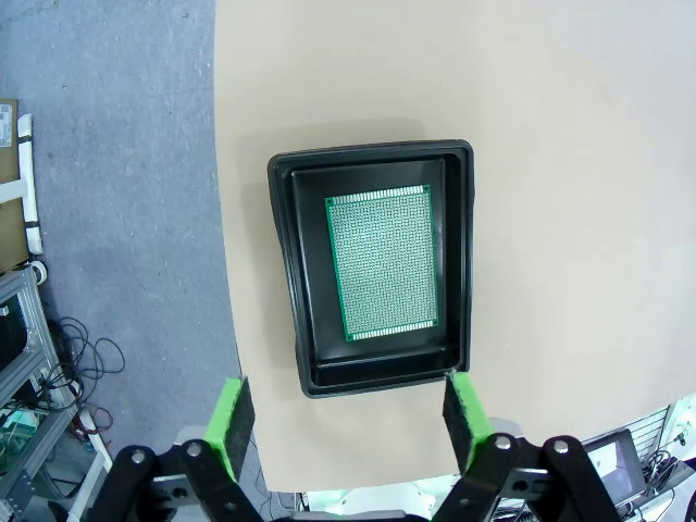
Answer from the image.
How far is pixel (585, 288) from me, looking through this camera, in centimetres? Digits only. 33.5
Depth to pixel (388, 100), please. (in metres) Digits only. 0.266
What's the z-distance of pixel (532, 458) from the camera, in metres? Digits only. 0.089
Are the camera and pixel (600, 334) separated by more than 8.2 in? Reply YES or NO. YES
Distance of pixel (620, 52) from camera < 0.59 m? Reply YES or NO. YES
